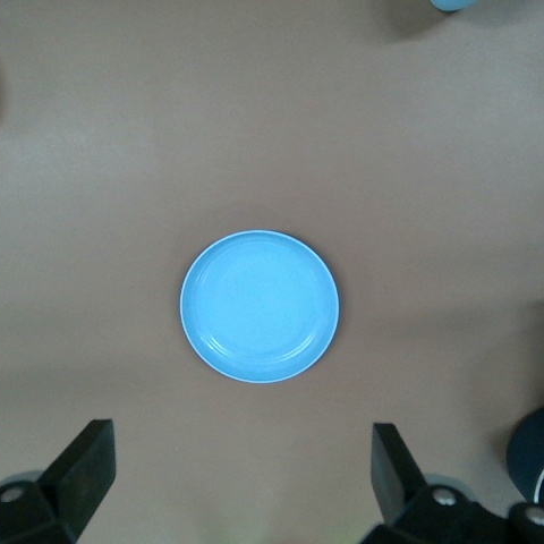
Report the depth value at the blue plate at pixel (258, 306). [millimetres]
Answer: 566 mm
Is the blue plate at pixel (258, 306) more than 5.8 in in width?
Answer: yes
